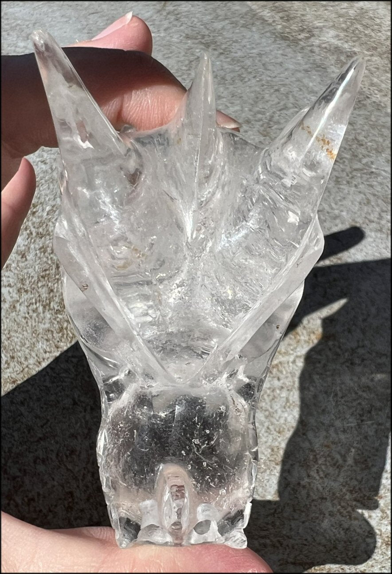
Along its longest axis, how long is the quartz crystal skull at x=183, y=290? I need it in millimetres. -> Approximately 96 mm
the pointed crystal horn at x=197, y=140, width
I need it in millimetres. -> Approximately 8 mm
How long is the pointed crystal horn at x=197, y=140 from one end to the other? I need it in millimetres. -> Approximately 36 mm
